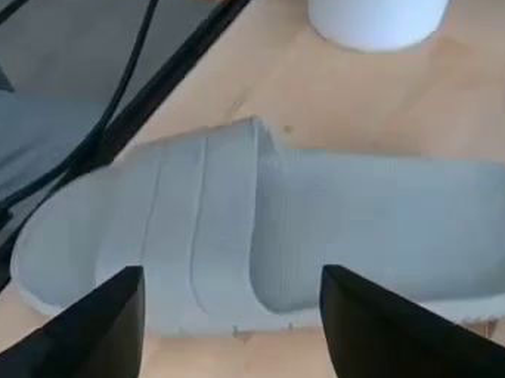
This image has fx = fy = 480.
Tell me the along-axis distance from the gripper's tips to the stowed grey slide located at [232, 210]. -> around 8.8 centimeters
